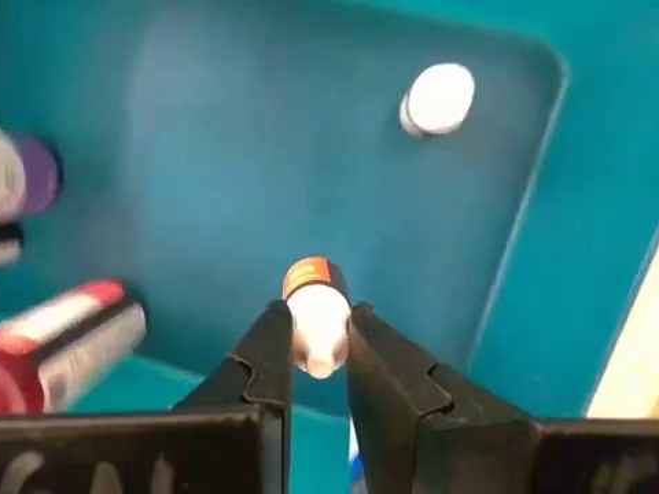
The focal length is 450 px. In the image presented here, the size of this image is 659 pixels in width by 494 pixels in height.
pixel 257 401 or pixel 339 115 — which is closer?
pixel 257 401

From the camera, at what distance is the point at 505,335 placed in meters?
0.166

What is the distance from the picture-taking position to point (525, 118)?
0.167 m

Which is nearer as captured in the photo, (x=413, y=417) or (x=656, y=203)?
(x=413, y=417)

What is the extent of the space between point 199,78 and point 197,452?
0.547 feet

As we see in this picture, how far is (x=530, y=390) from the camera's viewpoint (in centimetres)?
14.4

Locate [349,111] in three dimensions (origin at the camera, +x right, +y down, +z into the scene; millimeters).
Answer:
(7, -51, 171)

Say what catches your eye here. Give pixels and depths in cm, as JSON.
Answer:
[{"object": "small orange-bodied food coloring bottle", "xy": [313, 313], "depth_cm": 10.0}]

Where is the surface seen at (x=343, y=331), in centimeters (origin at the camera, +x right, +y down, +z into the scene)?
(0.3, 1.8, 9.7)

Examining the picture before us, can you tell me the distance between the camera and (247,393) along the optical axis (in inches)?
2.45

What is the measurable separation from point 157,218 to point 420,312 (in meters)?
0.116

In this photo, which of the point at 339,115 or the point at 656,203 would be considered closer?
the point at 656,203

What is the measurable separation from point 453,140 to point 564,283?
0.063m

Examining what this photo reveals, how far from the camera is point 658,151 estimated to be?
119mm

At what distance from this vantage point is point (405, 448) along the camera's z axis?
0.067 m

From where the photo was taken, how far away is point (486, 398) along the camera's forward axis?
64mm

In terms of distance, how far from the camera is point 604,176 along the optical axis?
0.137 metres

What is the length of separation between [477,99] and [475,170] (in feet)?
0.084
